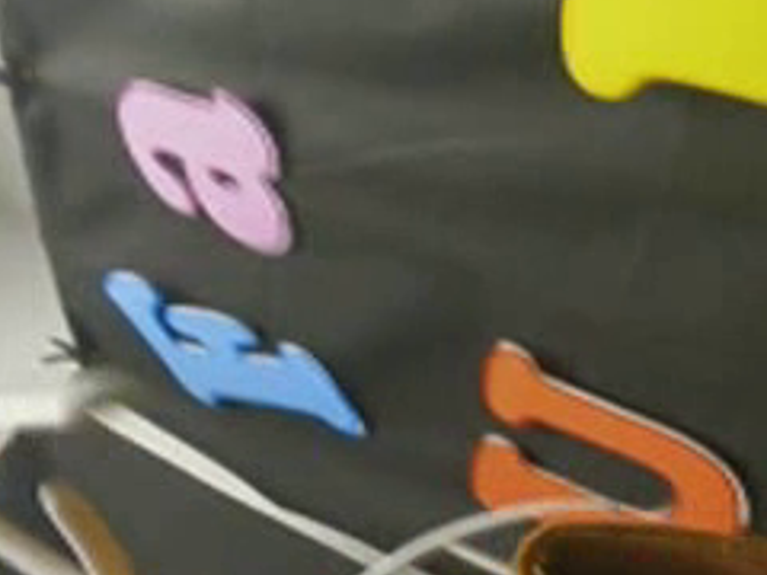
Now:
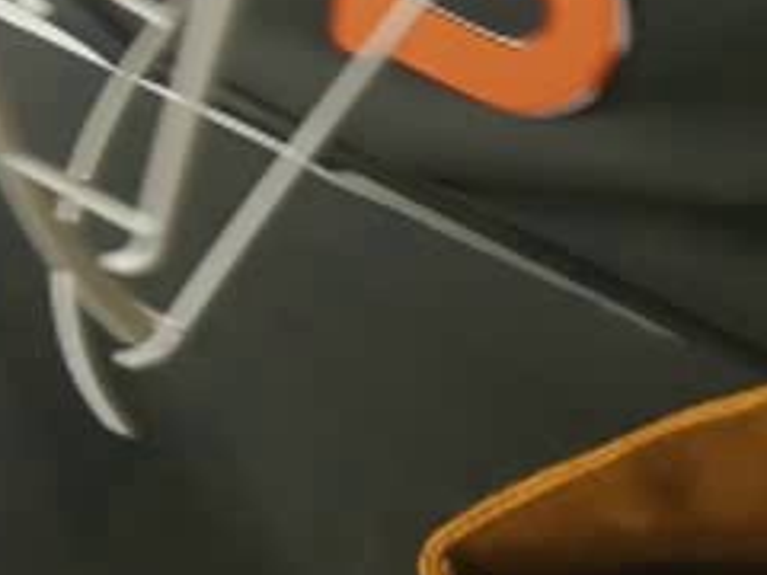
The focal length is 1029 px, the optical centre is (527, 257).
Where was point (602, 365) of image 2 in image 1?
out of view
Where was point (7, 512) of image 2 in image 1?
out of view
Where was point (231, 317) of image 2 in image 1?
out of view
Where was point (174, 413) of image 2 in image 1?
out of view
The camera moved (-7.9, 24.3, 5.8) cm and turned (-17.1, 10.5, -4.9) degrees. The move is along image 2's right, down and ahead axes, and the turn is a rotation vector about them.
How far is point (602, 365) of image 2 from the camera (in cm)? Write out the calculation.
In image 1: out of view, so can't triangulate
Estimated depth ~ 126.9 cm
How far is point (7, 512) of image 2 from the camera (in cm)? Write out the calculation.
In image 1: out of view, so can't triangulate
Estimated depth ~ 120.0 cm
